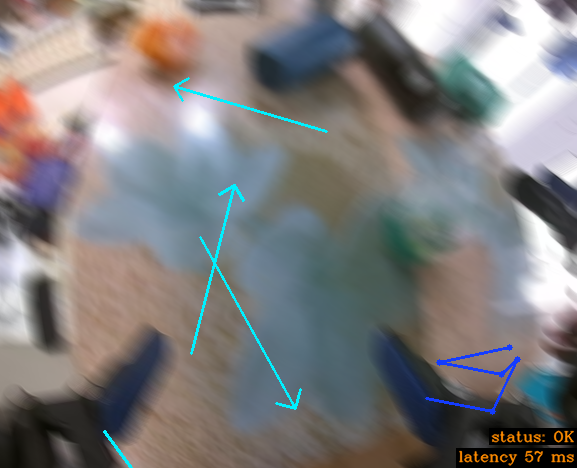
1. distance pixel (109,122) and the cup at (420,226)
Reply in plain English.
The real-world distance between pixel (109,122) and the cup at (420,226) is approximately 31.4 centimetres.
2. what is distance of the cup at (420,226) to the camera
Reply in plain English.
The range from the camera to the cup at (420,226) is 19.4 centimetres.
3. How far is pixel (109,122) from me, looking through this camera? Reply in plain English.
The depth at pixel (109,122) is 21.8 centimetres.
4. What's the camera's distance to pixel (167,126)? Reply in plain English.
The image puts pixel (167,126) at a depth of 23.0 centimetres.
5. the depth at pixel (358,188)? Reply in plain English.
Seen from the camera, pixel (358,188) lies at a depth of 25.6 centimetres.
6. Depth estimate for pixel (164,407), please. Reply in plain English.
The estimated depth of pixel (164,407) from the camera is 15.9 centimetres.
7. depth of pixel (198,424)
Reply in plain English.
The z-distance from the camera to pixel (198,424) is 16.1 centimetres.
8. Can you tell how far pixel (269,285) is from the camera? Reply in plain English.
The z-distance from the camera to pixel (269,285) is 20.8 centimetres.
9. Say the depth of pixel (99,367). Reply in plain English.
In this image, the depth of pixel (99,367) is roughly 15.4 centimetres.
